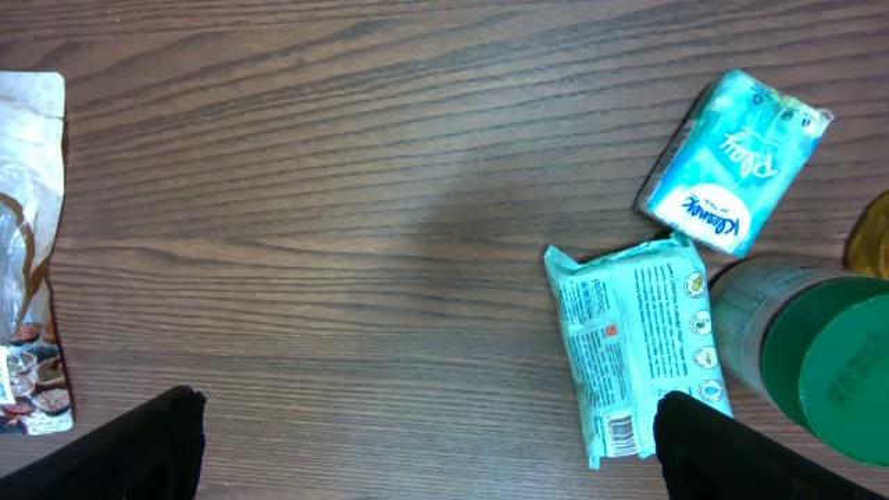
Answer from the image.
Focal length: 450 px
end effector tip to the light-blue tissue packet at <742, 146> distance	19.5 cm
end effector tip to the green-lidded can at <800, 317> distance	15.7 cm
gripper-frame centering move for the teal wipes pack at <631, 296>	9.2 cm right, 4.1 cm down
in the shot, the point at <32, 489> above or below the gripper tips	below
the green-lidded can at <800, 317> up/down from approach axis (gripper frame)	2.3 cm down
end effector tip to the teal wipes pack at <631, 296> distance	15.6 cm
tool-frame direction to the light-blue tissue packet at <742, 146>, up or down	up
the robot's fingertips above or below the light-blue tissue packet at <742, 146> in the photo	below
